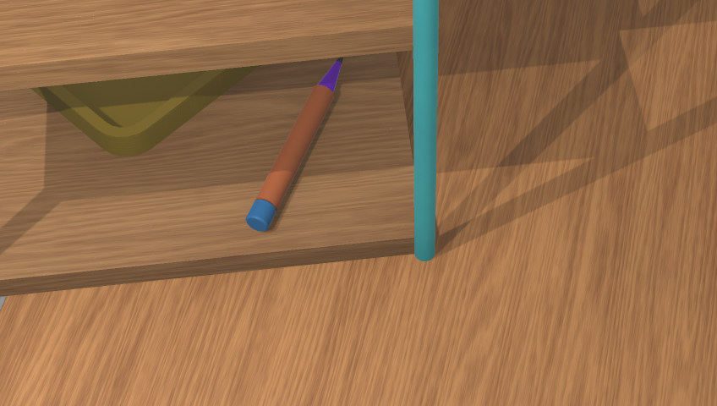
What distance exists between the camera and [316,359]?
0.758 meters

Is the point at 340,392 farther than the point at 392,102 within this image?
No

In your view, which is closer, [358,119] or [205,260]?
[205,260]

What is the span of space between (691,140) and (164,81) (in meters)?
0.318

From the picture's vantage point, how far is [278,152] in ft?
2.691

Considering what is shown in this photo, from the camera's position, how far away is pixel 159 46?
640mm

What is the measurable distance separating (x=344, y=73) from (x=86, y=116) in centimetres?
15.7

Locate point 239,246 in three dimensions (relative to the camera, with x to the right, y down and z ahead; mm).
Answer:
(-66, 24, 782)

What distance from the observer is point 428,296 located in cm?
77.9

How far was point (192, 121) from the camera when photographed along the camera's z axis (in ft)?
2.744

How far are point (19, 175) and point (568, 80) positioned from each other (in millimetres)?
336

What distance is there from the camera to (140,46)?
641 mm

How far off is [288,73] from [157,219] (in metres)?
0.129

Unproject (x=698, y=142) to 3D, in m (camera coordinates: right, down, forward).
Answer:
(0.203, -0.036, 0.835)

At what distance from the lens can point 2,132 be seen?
837 millimetres

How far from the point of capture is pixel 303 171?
0.812 metres
